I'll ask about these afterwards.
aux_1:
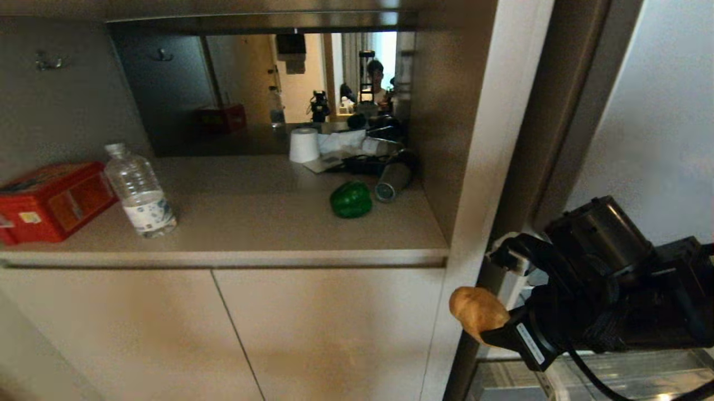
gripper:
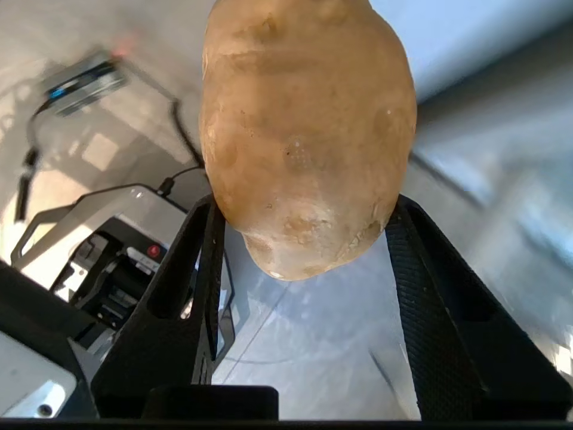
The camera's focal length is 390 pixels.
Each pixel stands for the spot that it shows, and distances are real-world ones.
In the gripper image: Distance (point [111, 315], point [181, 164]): 54.0cm
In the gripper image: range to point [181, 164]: 126.3cm
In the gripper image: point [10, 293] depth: 40.1cm
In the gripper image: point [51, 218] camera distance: 100.4cm
